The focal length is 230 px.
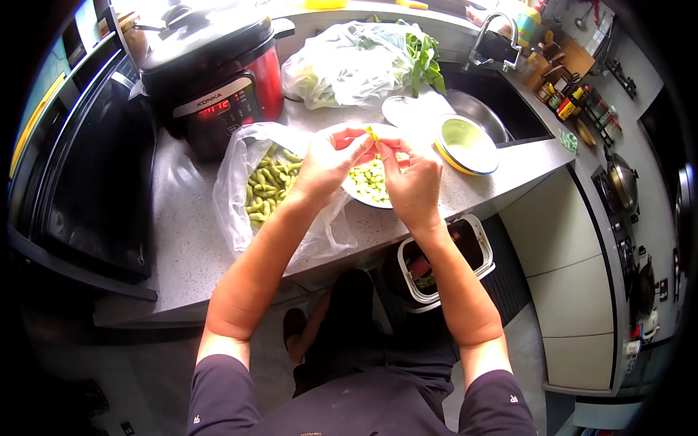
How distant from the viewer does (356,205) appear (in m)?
0.398

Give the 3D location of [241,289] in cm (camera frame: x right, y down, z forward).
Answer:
(-14.5, 9.1, 26.1)

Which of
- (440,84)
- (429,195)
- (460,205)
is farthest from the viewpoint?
(440,84)

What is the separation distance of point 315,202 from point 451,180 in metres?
0.309

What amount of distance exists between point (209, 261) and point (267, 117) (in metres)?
0.294

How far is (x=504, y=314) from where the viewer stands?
3.657ft

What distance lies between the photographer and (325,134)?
0.296m

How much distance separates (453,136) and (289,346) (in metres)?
0.987

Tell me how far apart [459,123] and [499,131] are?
1.647 feet

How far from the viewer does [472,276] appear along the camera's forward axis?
294 mm

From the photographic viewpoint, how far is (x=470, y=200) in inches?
16.85

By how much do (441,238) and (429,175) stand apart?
3.42 inches

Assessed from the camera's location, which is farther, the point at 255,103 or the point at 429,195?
the point at 255,103

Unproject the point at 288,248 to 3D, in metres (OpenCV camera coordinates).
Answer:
(-0.085, 0.038, 0.295)

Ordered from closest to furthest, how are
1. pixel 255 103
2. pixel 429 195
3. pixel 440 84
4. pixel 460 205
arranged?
pixel 429 195 < pixel 255 103 < pixel 460 205 < pixel 440 84

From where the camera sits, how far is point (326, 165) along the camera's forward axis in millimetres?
271

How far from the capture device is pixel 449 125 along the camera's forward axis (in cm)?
43.3

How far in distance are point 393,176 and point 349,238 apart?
0.401 ft

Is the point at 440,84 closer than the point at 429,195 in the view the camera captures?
No

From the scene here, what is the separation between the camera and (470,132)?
1.428 ft

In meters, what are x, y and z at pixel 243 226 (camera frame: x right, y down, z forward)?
(-0.172, 0.009, 0.328)

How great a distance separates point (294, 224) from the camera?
27.8 centimetres

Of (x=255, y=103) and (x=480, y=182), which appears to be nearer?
(x=255, y=103)
